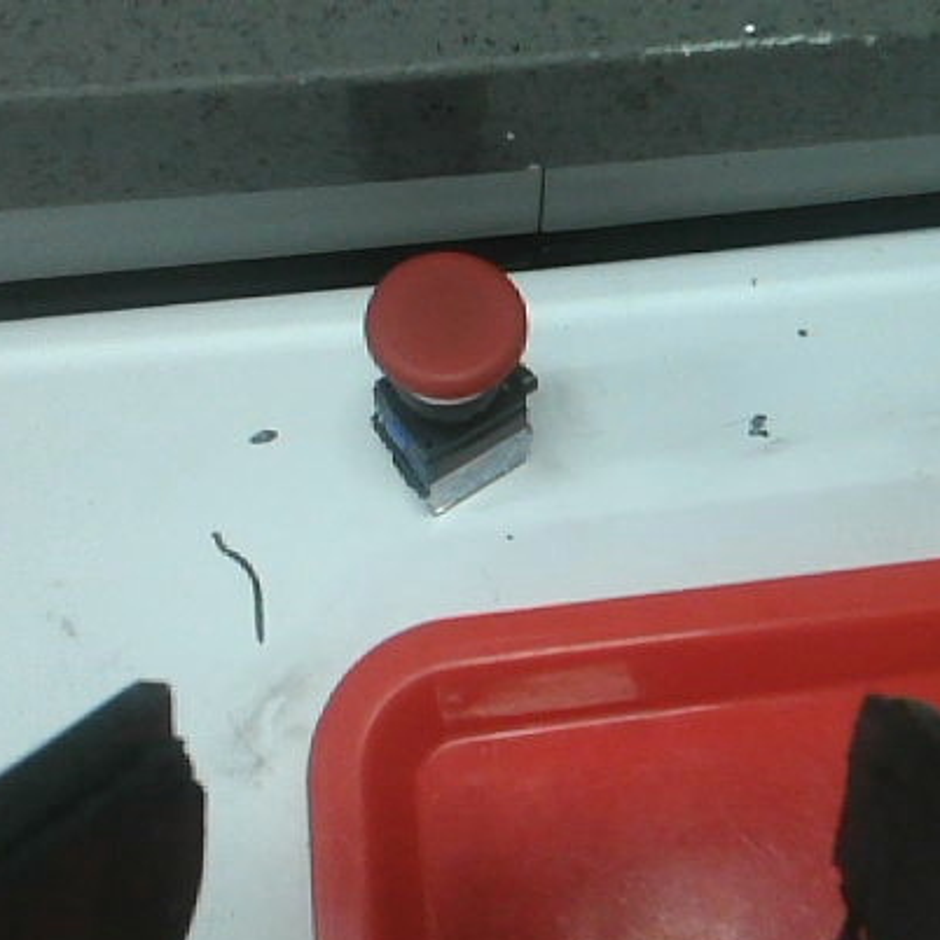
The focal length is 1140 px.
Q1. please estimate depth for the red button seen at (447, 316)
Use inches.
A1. Around 10.5 in.

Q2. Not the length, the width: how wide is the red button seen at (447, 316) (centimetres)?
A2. 3.7 cm wide.

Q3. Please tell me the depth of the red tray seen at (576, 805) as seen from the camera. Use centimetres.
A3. Estimated at 29.4 cm.

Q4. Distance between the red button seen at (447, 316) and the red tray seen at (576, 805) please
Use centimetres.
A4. Around 12.8 cm, point to point.

